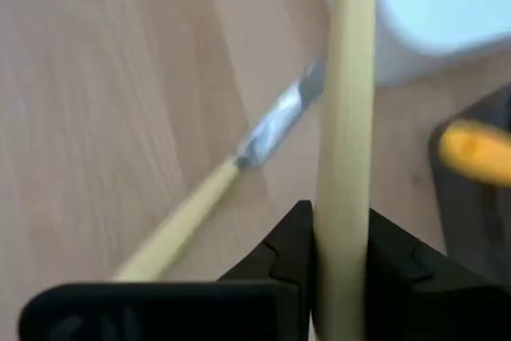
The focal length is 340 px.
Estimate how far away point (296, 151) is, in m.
0.22
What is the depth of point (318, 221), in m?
0.08
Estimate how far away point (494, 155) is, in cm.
13.4
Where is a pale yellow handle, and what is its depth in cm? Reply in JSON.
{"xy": [149, 263], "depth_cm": 20.0}
